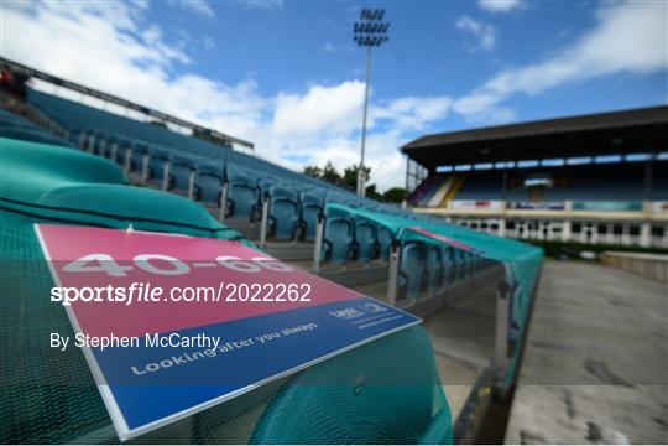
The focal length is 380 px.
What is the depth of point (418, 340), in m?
1.16
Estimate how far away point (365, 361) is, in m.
1.03
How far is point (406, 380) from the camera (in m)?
1.11
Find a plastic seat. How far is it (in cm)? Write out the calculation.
Location: (411, 270)
Edges: (408, 299), (415, 242)
Size in the image = √((415 - 408)² + (299 - 242)²) = 57 px
Physical size ≈ 45.0 cm
Distance from the camera = focal length × physical size / size in the image = 380 × 45.0 / 57 = 300.0 cm
